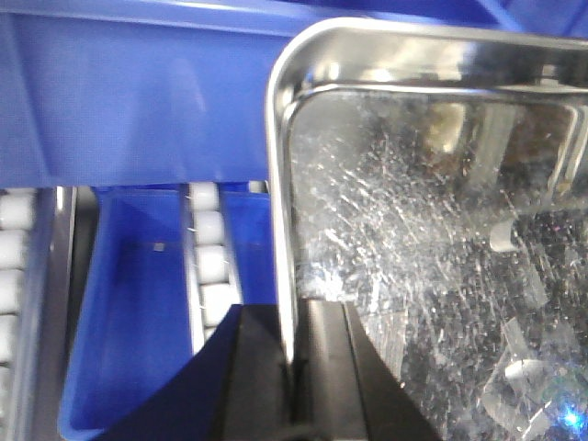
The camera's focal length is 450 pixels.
Operator: What margin of depth does pixel [469, 146] have over pixel [400, 411]?
A: 27 centimeters
B: 129 centimeters
C: 12 centimeters
D: 59 centimeters
Robot: C
Operator: What margin of depth does pixel [197, 231] have over pixel [359, 405]?
A: 35 centimeters
B: 25 centimeters
Robot: A
Operator: What margin of depth does pixel [95, 78] have over pixel [520, 73]?
A: 5 centimeters
B: 10 centimeters
C: 21 centimeters
D: 2 centimeters
Robot: B
Operator: What distance separates pixel [95, 78] from pixel [400, 411]?
A: 15 centimeters
B: 30 centimeters
Robot: B
